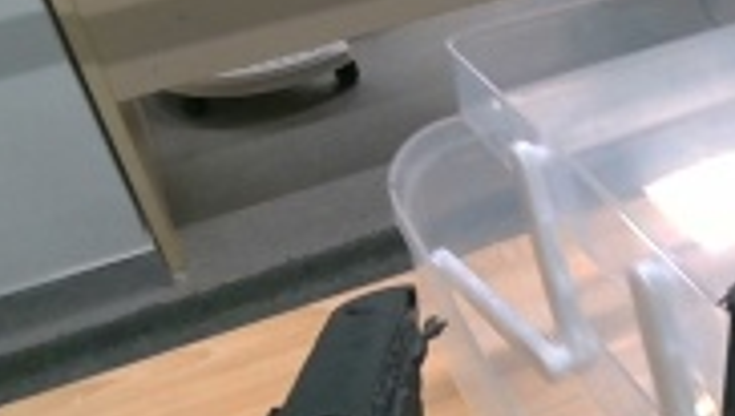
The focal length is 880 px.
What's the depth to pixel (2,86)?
From the lens, pixel (2,86) is about 131.1 cm away.

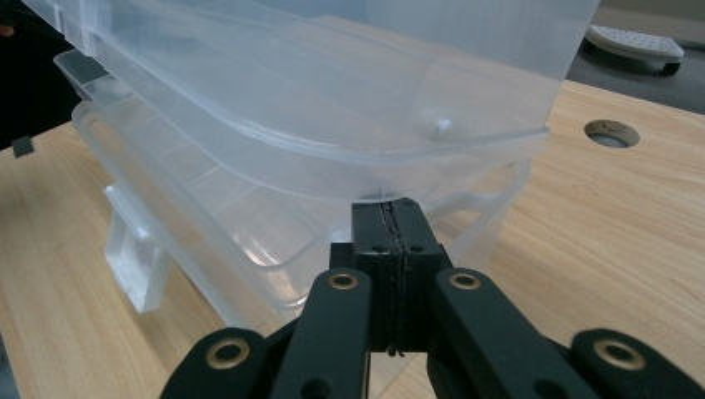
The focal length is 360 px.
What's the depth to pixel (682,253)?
From the lens, pixel (682,253) is about 26.8 cm away.

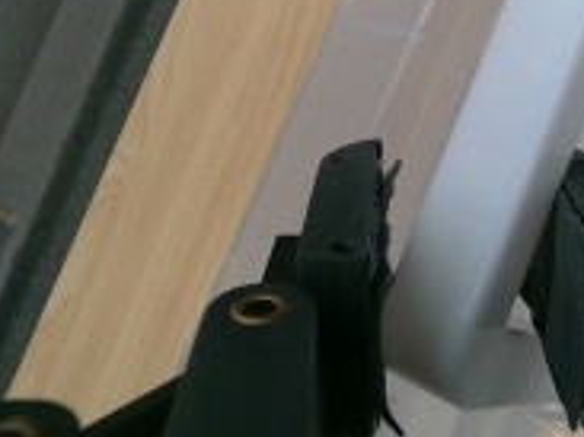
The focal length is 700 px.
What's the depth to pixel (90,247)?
From the lens, pixel (90,247) is about 48.2 cm away.

